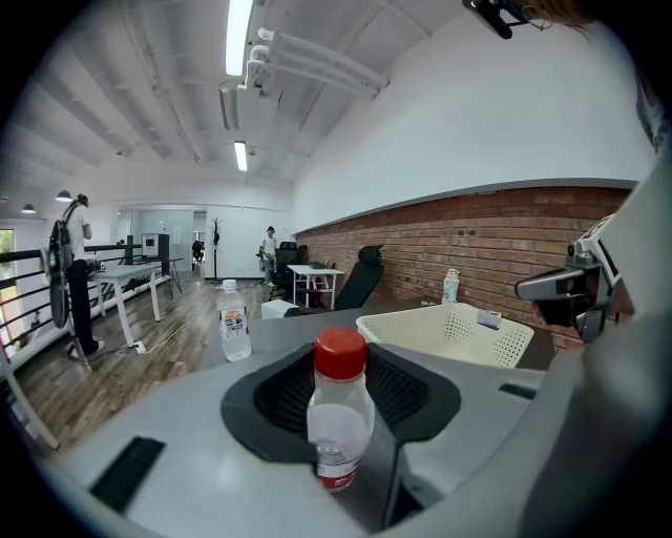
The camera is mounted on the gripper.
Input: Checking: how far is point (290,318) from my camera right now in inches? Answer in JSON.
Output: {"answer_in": 23.9}
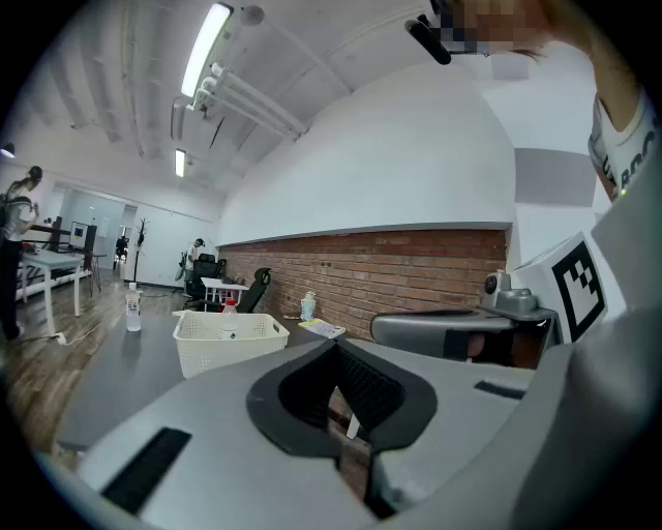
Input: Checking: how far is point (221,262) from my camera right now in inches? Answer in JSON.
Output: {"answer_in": 128.2}
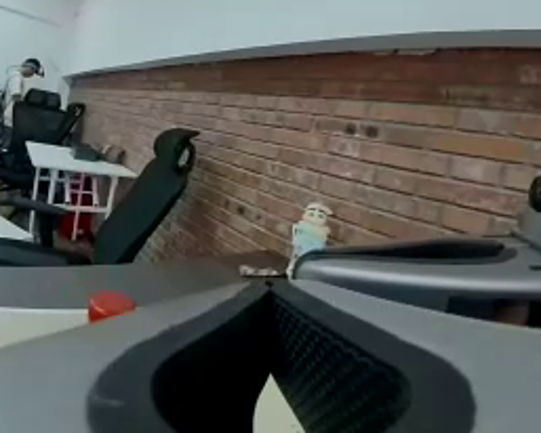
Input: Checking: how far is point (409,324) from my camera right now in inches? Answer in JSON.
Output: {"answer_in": 3.2}
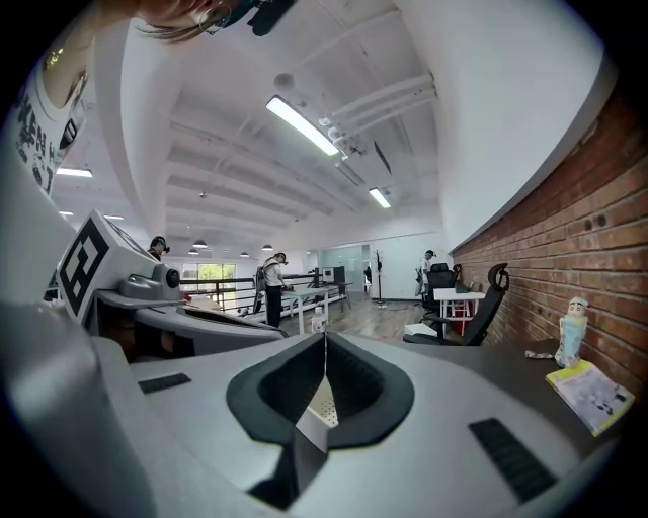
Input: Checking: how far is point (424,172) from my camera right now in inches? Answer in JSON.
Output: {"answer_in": 110.5}
